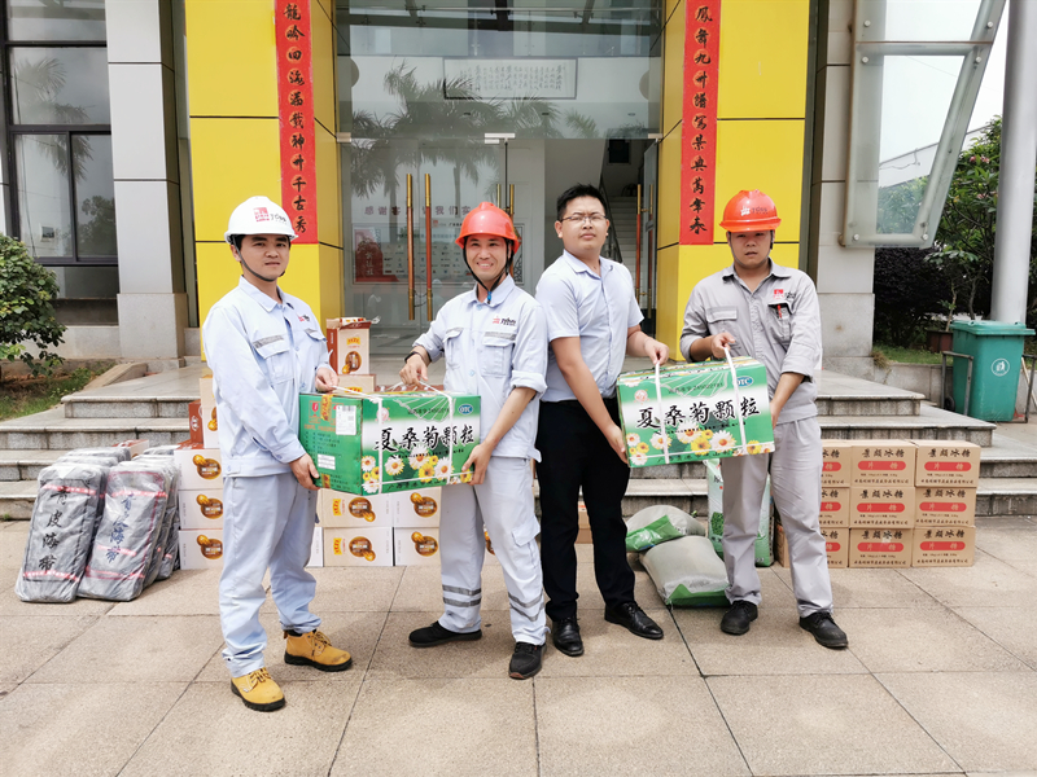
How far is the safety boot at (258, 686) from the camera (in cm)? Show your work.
Edge pixels: (234, 693), (273, 680)
True size ≈ 13.9 cm
Size in pixels = √((273 − 234)² + (693 − 680)²) = 41 px
Focal length ≈ 810 px
Depth = focal length × true size ÷ size in pixels = 810 × 13.9 ÷ 41 = 274.6 cm
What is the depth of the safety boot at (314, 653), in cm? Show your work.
Edge pixels: (286, 644), (351, 656)
True size ≈ 24.3 cm
Size in pixels = √((351 − 286)² + (656 − 644)²) = 66 px
Depth = focal length × true size ÷ size in pixels = 810 × 24.3 ÷ 66 = 298.2 cm
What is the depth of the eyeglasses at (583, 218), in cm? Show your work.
Edge pixels: (560, 219), (606, 219)
True size ≈ 16.7 cm
Size in pixels = 606 − 560 = 46 px
Depth = focal length × true size ÷ size in pixels = 810 × 16.7 ÷ 46 = 294.1 cm
